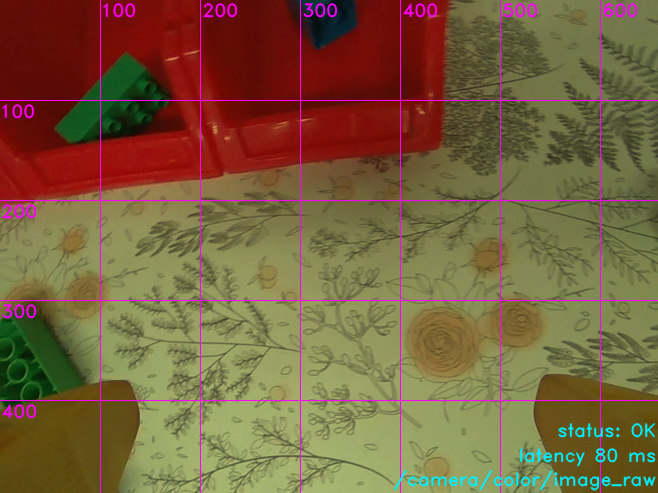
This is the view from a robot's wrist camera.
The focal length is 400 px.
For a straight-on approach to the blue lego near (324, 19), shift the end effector 4 millimetres to the left and 95 millimetres up.
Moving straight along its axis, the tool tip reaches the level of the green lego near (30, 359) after 112 millimetres.
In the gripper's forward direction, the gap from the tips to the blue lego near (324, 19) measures 213 millimetres.
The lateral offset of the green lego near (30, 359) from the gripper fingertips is 175 millimetres to the left.
